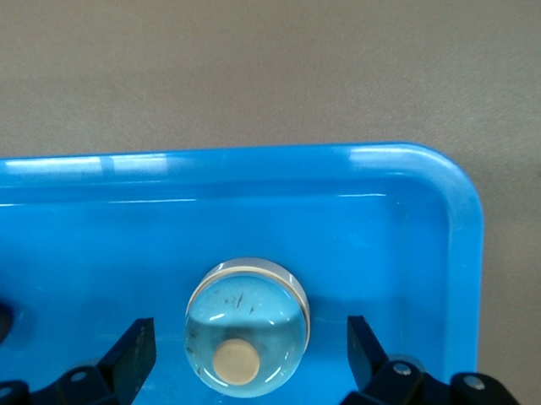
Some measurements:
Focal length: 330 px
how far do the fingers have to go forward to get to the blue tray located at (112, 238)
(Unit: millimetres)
I'd say 19 mm.
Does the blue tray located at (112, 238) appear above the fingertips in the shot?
Yes.
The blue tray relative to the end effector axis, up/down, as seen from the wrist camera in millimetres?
I'd say 39 mm up.
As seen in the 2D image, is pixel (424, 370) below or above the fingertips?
Pixel (424, 370) appears below the fingertips in the 2D image.
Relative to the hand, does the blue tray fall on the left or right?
Going by the photo, left.
